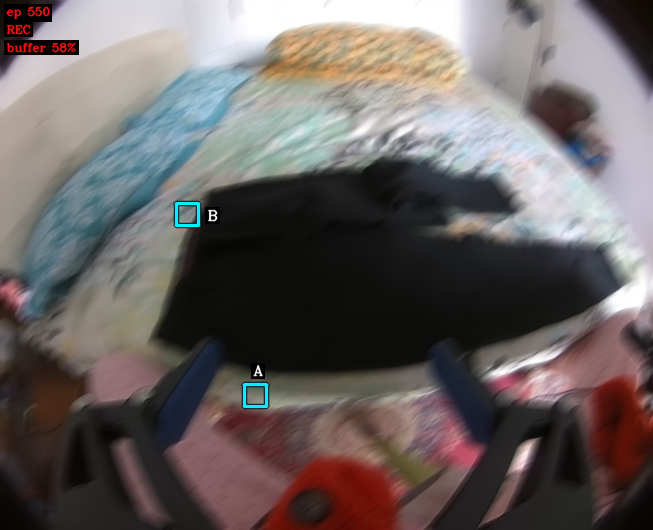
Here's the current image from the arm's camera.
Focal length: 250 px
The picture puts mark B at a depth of 488 mm.
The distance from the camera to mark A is 291 mm.
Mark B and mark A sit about 406 mm from each other.
